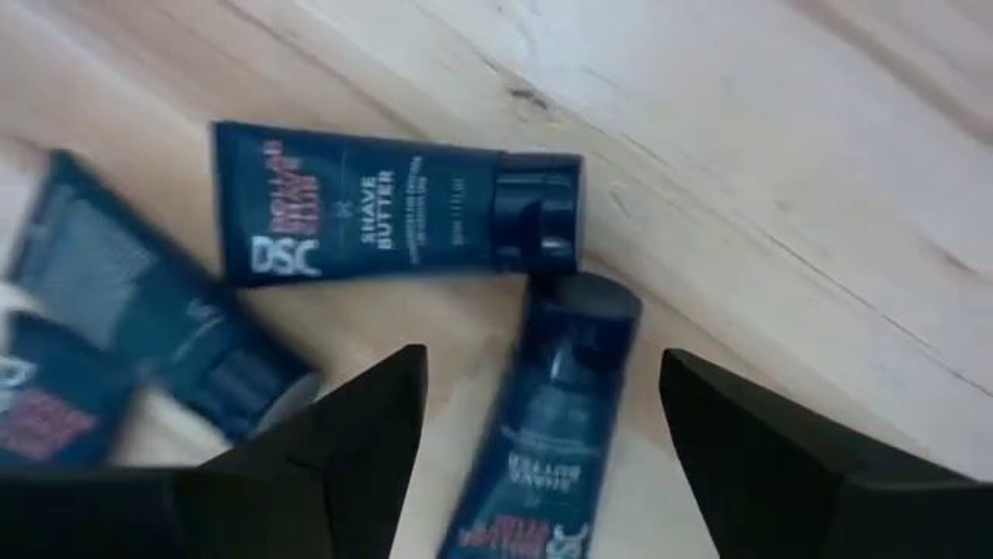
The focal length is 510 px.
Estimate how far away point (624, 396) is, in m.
0.14
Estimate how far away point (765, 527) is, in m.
0.07
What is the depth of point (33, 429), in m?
0.15
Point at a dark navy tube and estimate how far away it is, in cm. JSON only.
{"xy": [346, 207], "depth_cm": 12.3}
